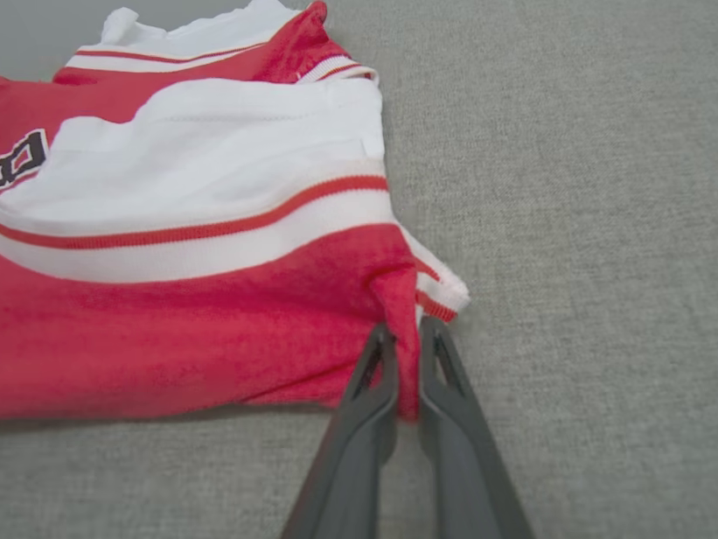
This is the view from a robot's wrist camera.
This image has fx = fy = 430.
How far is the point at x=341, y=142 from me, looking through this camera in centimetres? 15.1 cm
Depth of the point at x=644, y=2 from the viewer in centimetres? 20.8 cm
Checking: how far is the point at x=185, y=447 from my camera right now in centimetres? 11.3 cm
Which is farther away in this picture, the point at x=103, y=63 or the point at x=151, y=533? The point at x=103, y=63
